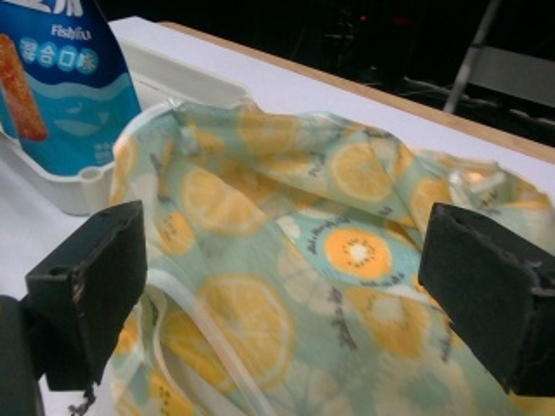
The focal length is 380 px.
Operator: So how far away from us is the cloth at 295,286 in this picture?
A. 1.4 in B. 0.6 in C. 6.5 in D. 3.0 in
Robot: C
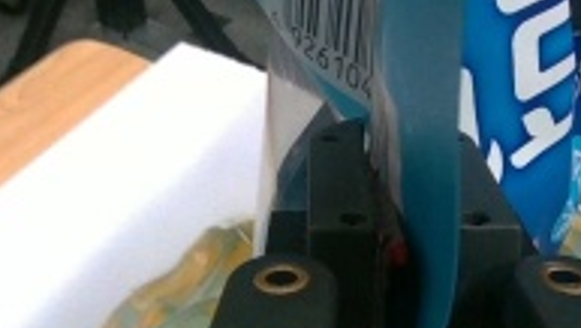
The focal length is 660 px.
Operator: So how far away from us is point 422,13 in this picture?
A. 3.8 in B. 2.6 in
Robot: B
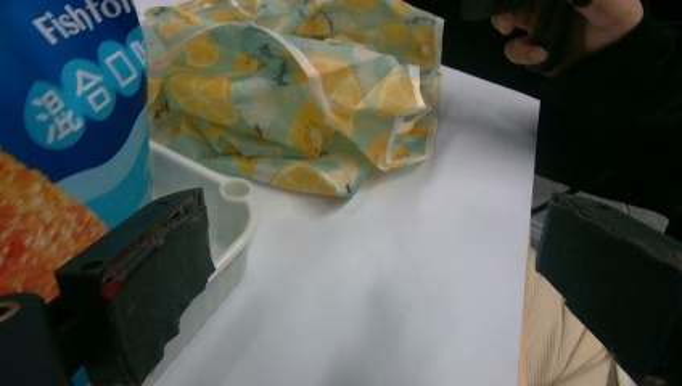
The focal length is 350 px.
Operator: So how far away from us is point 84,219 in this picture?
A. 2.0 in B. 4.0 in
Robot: B
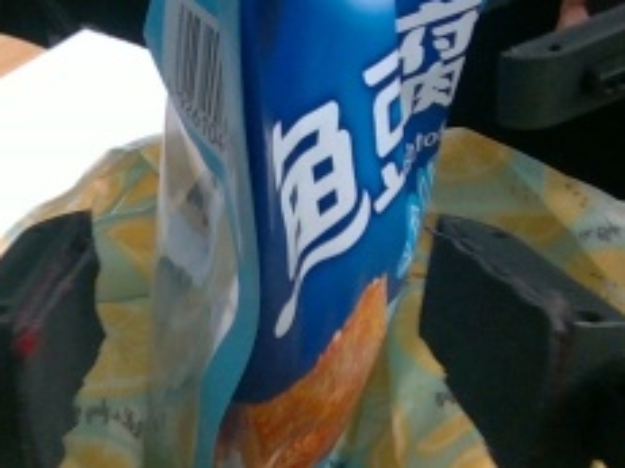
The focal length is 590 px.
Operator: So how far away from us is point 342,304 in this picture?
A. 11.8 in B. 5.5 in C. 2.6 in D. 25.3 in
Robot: B
